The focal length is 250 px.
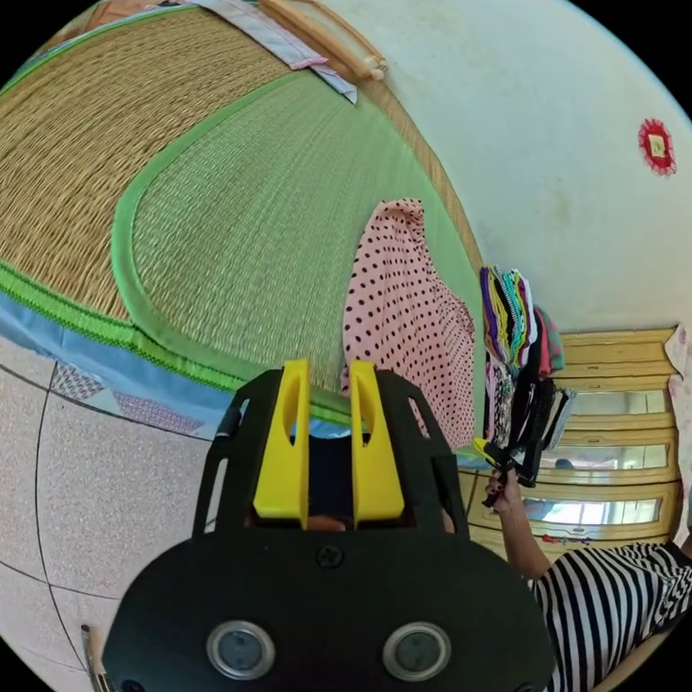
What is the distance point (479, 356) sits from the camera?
3.648ft

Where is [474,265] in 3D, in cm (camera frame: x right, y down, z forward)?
(71.0, -45.3, 122.1)

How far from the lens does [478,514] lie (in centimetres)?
170.6

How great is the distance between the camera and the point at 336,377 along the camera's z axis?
12.22 inches

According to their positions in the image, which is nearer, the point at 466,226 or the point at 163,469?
the point at 163,469

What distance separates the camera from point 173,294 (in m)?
0.167

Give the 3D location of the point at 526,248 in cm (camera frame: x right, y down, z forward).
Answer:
(114.1, -63.4, 125.7)

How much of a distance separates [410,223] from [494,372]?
106.8 centimetres

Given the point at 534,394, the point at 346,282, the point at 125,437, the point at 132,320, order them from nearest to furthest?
the point at 132,320 < the point at 346,282 < the point at 125,437 < the point at 534,394

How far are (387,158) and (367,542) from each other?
2.417ft

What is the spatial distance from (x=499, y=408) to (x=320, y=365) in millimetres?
1234

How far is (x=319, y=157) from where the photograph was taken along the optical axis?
34.0 centimetres

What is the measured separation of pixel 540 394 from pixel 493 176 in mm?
1468

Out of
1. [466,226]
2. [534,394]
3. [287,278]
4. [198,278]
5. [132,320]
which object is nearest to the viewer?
[132,320]

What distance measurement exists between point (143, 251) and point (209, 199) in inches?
3.47

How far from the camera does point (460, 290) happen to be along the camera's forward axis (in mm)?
887

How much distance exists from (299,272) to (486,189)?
4.235ft

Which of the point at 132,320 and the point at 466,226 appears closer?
the point at 132,320

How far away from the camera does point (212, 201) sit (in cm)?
19.9

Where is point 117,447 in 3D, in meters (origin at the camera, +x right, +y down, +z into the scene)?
(-0.733, 0.311, 0.520)

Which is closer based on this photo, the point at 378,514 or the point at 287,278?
the point at 378,514

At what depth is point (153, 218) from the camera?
6.03 inches

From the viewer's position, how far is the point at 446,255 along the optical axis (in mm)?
793
